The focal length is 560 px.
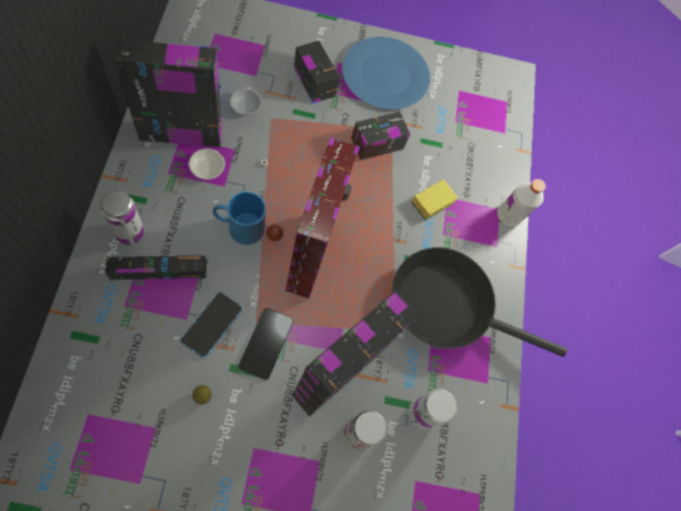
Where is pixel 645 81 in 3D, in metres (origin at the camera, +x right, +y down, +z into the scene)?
(1.329, -0.759, 2.524)

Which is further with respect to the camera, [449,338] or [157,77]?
[449,338]

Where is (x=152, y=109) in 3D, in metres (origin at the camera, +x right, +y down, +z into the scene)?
(-0.418, -0.323, 1.233)

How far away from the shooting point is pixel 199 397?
3.597 feet

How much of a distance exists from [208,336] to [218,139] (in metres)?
0.48

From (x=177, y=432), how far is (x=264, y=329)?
27.4 centimetres

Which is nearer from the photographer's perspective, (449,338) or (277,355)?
(277,355)

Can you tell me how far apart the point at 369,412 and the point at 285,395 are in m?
0.20

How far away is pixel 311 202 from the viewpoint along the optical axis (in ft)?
3.26

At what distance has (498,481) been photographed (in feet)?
3.82

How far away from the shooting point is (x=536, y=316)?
2.00 metres

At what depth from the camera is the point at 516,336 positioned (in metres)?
1.24

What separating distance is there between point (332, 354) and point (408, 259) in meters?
0.45

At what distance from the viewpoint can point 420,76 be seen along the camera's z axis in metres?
1.54

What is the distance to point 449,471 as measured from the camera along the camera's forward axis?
1.16 m

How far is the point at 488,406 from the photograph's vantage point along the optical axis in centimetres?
122.2

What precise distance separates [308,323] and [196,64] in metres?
0.59

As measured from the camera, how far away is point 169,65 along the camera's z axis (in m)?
1.11

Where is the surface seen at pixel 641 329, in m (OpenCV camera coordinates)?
(1.081, 0.268, 2.047)

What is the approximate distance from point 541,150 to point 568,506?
1325 mm
